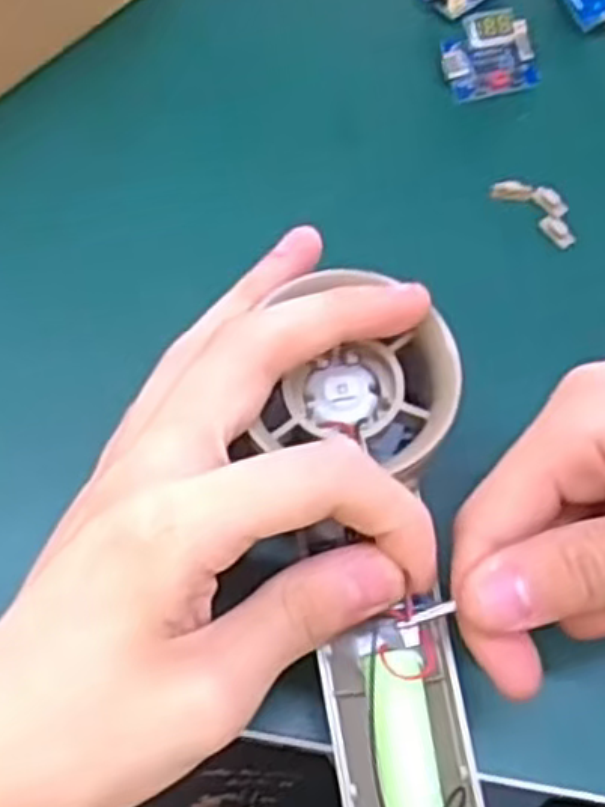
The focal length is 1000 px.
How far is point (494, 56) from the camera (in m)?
0.332
